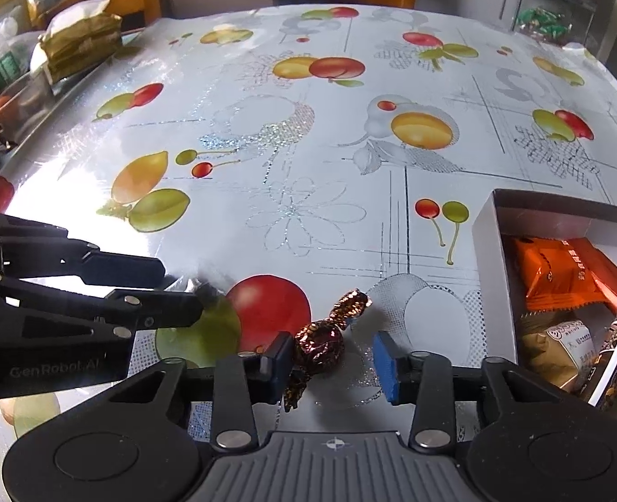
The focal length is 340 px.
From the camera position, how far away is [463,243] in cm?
20.1

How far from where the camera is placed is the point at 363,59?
345 mm

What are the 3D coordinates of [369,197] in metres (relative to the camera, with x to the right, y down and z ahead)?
(0.042, -0.037, 0.227)

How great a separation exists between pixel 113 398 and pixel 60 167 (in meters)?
0.340

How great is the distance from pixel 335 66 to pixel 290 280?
26.8 centimetres

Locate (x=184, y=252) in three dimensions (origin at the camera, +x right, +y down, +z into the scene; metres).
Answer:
(-0.083, 0.001, 0.213)

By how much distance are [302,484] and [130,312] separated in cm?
10.7

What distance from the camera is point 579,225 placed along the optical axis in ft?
0.587

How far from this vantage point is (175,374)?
7.9 centimetres

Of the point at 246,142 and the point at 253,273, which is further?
the point at 246,142

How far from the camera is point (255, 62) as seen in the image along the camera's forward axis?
35.9cm

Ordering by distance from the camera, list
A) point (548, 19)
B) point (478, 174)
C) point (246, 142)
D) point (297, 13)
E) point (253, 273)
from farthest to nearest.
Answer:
point (548, 19) → point (297, 13) → point (246, 142) → point (478, 174) → point (253, 273)

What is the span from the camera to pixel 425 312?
0.585ft

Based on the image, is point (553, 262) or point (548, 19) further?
point (548, 19)

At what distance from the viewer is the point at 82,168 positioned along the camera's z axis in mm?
279

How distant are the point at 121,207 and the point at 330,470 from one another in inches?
10.18

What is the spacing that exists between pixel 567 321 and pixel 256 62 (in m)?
0.398

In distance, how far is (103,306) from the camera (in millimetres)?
113

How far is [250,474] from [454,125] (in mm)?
302

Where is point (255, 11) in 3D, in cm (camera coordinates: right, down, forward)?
(-10.3, -42.4, 48.5)

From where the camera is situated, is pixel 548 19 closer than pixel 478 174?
No

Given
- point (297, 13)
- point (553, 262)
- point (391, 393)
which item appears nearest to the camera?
point (391, 393)

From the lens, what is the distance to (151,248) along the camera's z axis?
21.7cm
